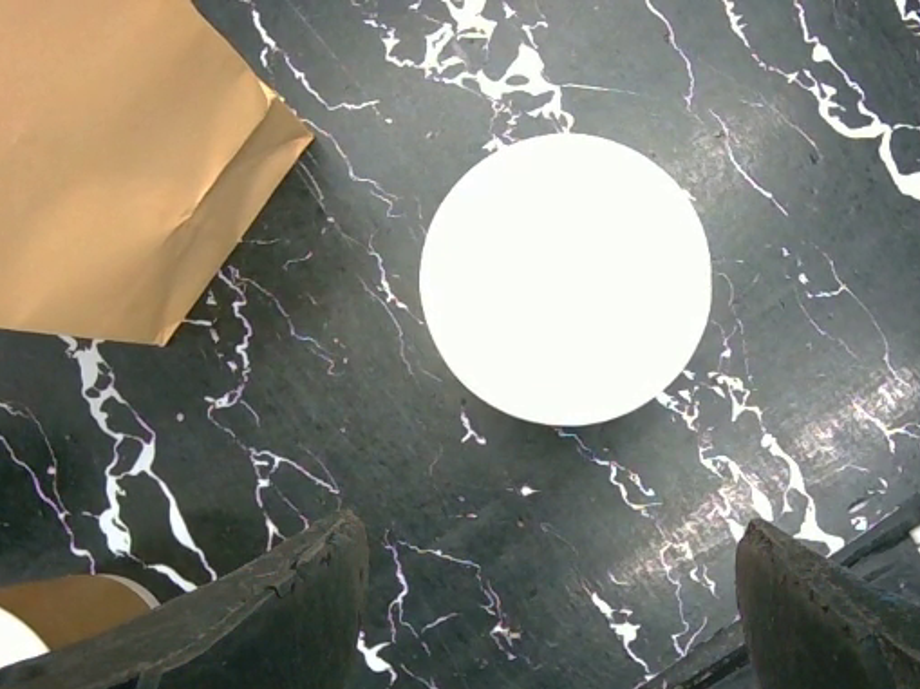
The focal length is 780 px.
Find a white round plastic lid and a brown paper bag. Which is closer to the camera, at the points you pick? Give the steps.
White round plastic lid: at (566, 272), depth ≈ 23.7 cm
Brown paper bag: at (55, 143), depth ≈ 20.9 cm
Comparison: 20.9 < 23.7
Closer: brown paper bag
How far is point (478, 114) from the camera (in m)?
0.326
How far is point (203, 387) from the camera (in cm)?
33.2
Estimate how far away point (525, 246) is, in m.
0.236
